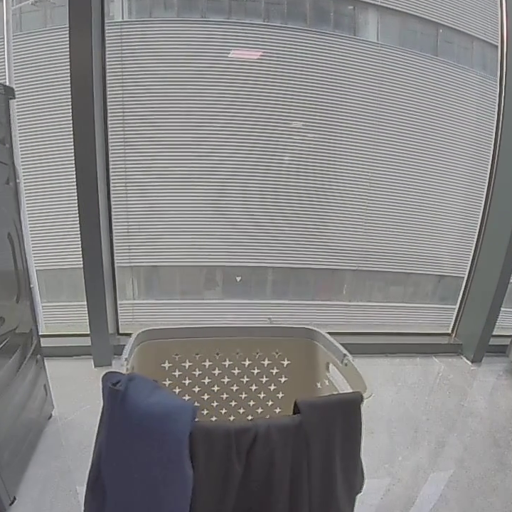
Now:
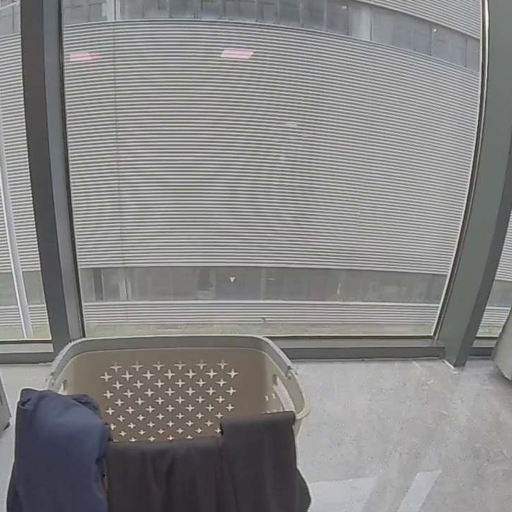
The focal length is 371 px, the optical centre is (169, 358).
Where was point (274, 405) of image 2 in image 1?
[327, 391]
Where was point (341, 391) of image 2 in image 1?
[368, 384]
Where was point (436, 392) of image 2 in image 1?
[457, 386]
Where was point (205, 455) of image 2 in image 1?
[284, 432]
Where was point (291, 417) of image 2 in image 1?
[358, 397]
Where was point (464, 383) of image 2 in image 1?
[481, 378]
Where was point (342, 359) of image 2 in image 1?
[366, 354]
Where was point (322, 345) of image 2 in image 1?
[347, 341]
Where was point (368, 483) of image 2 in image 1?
[402, 469]
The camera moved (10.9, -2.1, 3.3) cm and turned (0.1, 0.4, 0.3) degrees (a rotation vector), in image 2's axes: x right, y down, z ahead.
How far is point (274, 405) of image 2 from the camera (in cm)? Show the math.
Match in image 1: (327, 391)
Lens distortion: too large to triangulate
Depth ≈ 63.5 cm
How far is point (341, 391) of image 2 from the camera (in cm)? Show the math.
Match in image 1: (368, 384)
Lens distortion: too large to triangulate
Depth ≈ 113.6 cm
